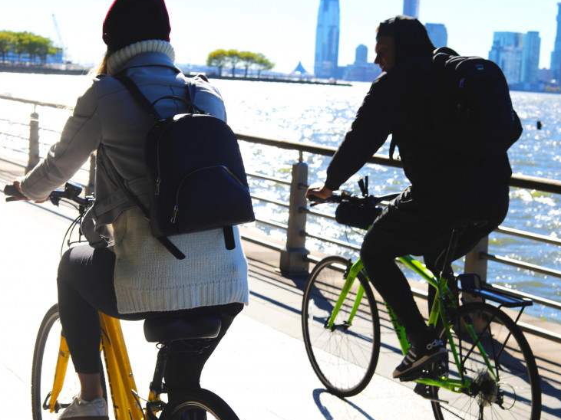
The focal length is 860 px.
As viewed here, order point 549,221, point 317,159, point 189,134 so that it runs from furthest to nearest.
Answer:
point 317,159, point 549,221, point 189,134

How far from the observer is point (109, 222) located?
101 inches

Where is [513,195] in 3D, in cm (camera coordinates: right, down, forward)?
(908, -55, 3378)

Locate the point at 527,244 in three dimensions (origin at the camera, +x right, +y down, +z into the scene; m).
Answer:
(6.61, 0.93, 23.20)

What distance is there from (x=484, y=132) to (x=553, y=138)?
70.1 m

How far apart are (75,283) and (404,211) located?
5.46 feet

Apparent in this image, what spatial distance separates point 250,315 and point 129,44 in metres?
3.74

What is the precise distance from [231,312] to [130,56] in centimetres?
85

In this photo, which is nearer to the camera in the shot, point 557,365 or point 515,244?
point 557,365

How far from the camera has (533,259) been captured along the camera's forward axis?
69.4 ft

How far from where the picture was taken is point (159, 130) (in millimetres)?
2389

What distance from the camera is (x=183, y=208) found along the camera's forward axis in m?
2.33

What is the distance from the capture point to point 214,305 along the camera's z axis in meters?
2.51

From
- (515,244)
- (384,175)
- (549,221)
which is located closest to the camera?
(515,244)

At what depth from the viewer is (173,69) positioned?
8.78ft

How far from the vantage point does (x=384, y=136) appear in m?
3.73

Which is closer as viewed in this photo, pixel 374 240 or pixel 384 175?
pixel 374 240

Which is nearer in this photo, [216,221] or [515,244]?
[216,221]

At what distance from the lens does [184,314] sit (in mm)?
2490

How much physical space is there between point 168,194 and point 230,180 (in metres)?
0.18

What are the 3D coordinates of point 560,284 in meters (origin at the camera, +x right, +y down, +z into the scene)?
(5.70, 1.52, 17.68)

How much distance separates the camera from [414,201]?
3.77 m

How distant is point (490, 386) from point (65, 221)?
21.7 feet
